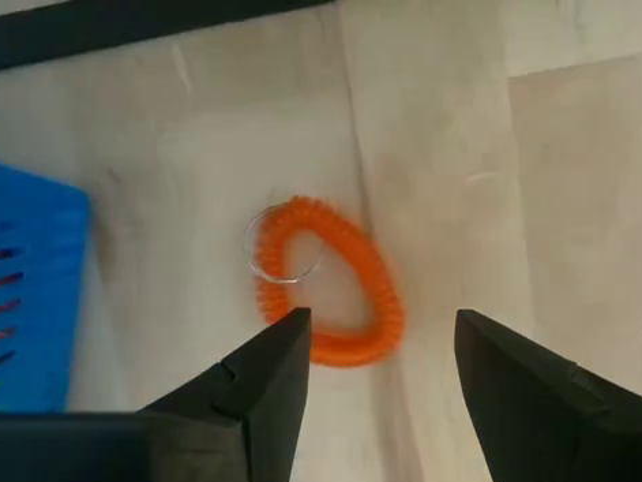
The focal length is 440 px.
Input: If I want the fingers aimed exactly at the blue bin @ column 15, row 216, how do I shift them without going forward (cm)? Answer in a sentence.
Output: I'd say 9.1 cm left and 2.6 cm up.
